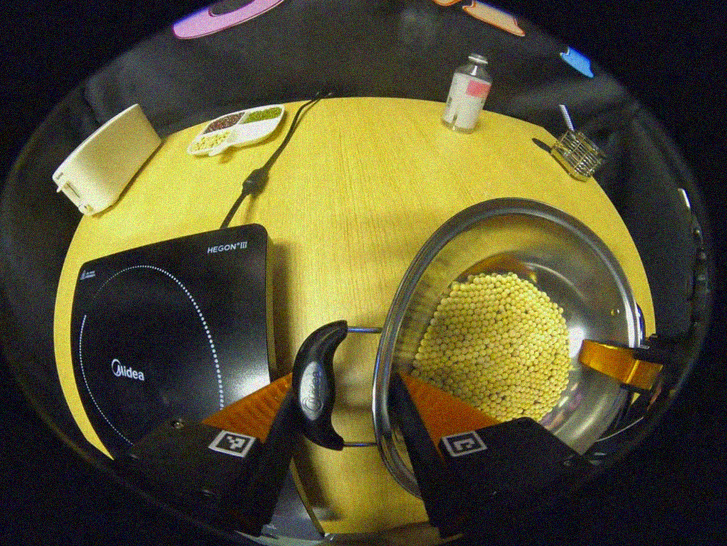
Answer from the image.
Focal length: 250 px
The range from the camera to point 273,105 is 0.320 metres.
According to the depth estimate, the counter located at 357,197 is 0.243 metres from the camera.
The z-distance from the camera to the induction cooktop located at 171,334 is 0.123 metres.
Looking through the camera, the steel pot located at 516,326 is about 0.172 metres away.
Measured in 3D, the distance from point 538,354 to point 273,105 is 0.557 metres.
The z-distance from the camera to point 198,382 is 0.112 metres.
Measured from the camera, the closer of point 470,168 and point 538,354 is point 538,354.
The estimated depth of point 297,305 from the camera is 0.189 metres.
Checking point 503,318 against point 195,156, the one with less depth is point 503,318.
